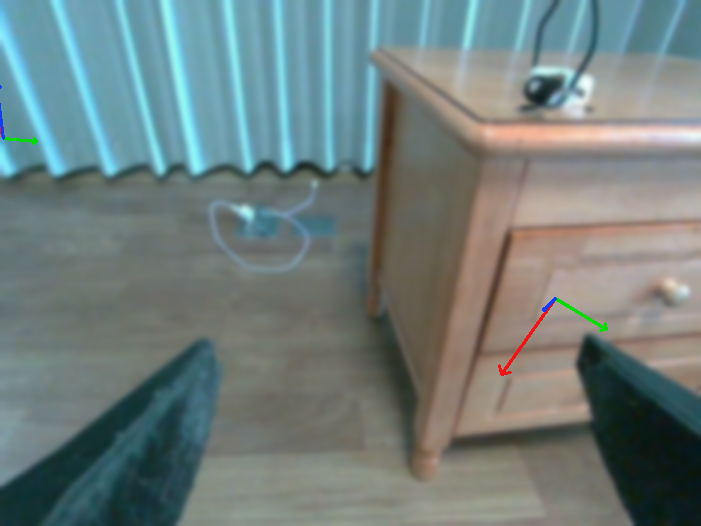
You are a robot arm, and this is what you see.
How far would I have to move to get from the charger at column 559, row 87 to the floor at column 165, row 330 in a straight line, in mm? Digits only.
826
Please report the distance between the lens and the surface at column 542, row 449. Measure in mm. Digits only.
677
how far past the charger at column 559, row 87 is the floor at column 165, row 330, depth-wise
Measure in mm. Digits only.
560
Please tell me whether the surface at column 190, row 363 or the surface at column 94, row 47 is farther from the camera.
surface at column 94, row 47
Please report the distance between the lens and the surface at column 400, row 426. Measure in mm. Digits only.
716
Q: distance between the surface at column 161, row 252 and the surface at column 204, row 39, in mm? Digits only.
661
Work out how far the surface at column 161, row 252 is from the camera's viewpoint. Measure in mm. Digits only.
1154
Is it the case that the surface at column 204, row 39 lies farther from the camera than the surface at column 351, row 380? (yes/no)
yes
